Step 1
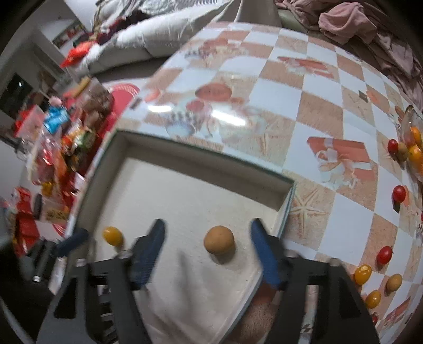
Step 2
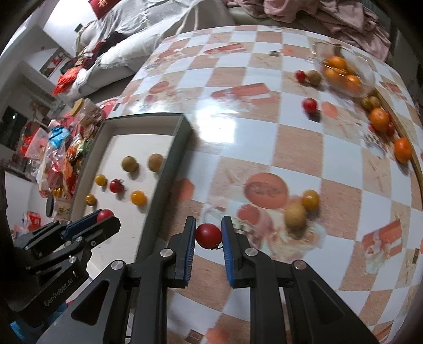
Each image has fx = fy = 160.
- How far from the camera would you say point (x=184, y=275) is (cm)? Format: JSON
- {"value_cm": 6.5}
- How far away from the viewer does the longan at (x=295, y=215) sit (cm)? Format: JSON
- {"value_cm": 14.0}
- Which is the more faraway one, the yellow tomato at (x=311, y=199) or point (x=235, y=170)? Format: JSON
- {"value": "point (x=235, y=170)"}
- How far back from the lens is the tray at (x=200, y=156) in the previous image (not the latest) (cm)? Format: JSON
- {"value_cm": 15.1}
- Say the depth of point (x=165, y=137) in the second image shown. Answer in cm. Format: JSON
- {"value_cm": 24.5}
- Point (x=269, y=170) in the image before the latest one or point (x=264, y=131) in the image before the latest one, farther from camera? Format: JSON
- {"value": "point (x=264, y=131) in the image before the latest one"}
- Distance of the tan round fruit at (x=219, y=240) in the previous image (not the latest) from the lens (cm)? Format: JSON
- {"value_cm": 12.3}
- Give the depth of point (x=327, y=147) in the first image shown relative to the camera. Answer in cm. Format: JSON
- {"value_cm": 14.4}
